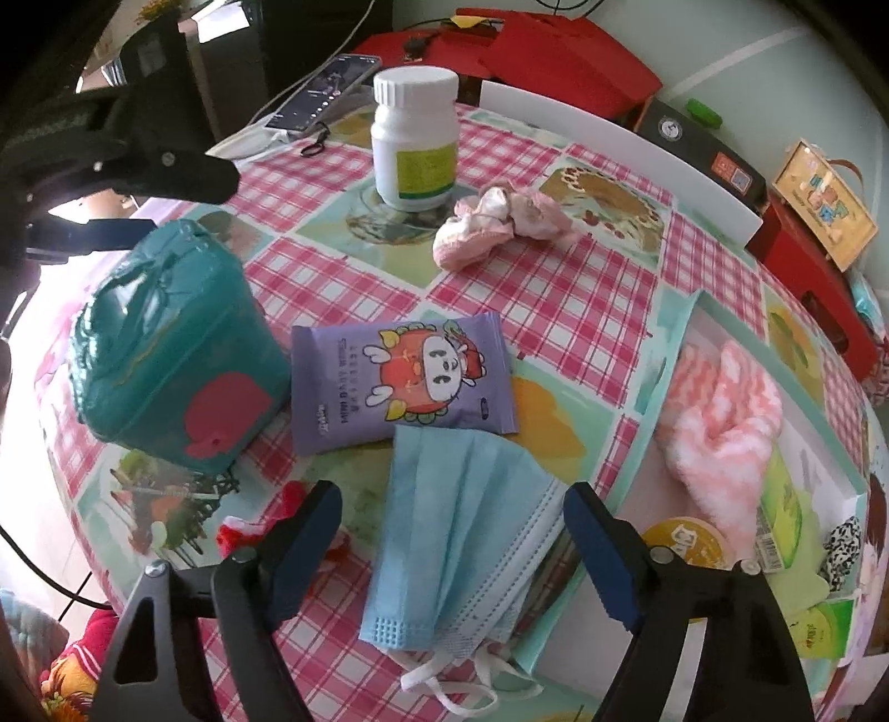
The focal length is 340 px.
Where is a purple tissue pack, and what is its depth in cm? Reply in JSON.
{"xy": [362, 379], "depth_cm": 14.8}
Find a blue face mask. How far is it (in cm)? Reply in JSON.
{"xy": [473, 512], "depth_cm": 11.7}
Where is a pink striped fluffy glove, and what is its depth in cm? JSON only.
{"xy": [720, 420], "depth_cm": 14.0}
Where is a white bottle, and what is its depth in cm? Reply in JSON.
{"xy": [415, 131], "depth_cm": 15.7}
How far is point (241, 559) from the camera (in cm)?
6.5
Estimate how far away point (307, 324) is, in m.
0.172
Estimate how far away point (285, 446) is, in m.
0.147
